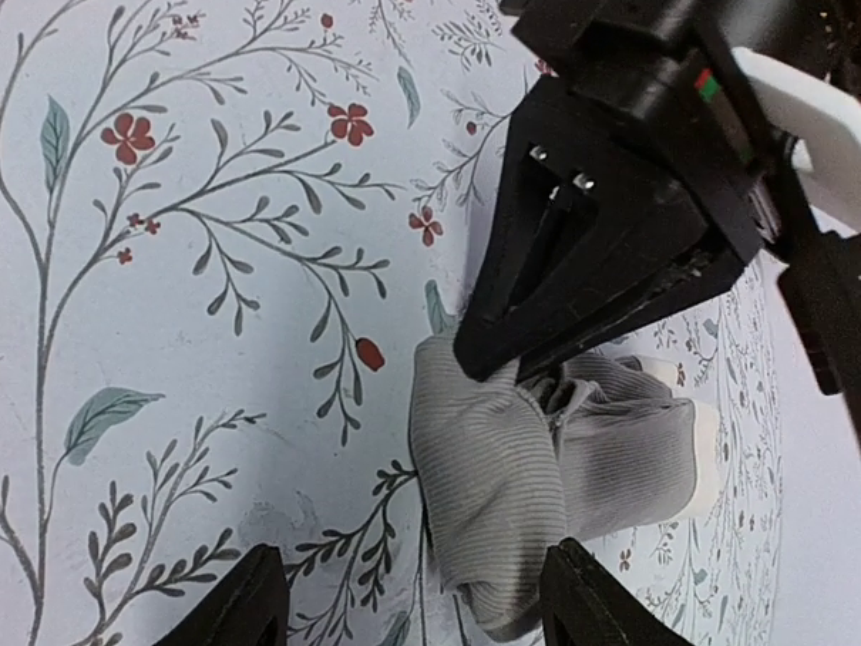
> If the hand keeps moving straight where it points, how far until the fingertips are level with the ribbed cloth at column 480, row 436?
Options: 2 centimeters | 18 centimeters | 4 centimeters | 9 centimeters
4 centimeters
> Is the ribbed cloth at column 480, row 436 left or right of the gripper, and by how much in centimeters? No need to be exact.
right by 2 centimeters
